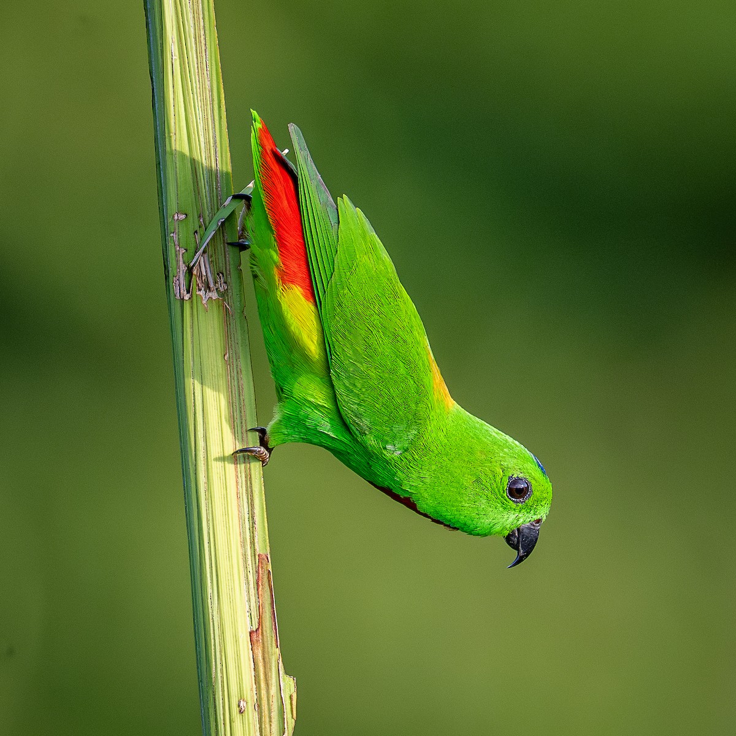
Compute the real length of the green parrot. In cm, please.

12.0 cm.

